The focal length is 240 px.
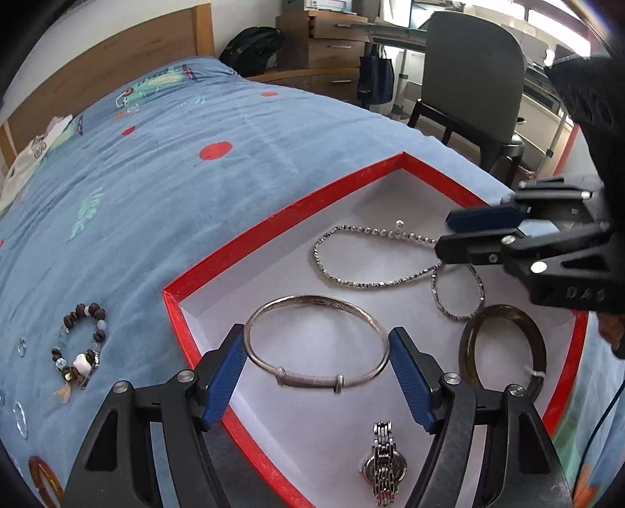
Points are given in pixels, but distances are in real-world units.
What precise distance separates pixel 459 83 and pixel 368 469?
0.988m

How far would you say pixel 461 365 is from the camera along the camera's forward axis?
0.377 feet

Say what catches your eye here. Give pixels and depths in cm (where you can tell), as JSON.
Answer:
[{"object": "chair", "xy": [472, 66]}, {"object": "dark bangle", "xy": [504, 347]}, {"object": "silver bangle", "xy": [316, 344]}, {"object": "beaded bracelet", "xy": [80, 344]}, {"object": "red-rimmed box", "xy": [273, 219], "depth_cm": 13.7}, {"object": "soft blue bedspread", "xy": [195, 195], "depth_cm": 20.1}]

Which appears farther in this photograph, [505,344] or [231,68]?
[231,68]

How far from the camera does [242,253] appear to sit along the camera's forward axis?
0.136 m

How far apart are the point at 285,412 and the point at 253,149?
0.261 meters

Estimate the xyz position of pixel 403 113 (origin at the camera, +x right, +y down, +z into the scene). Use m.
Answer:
(0.619, -1.098, 1.399)

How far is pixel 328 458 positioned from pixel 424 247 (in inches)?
5.99

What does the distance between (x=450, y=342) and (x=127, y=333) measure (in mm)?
208

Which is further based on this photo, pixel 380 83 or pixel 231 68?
pixel 380 83

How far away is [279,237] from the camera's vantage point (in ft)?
0.489

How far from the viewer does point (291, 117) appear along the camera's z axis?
32.1 cm

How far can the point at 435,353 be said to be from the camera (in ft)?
0.400

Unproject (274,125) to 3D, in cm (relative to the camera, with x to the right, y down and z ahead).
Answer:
(-6.1, -20.0, 29.7)

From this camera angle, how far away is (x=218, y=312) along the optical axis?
0.444 feet

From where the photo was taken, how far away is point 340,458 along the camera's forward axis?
91 mm

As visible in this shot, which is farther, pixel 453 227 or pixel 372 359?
pixel 453 227

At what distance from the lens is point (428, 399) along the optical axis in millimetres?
66
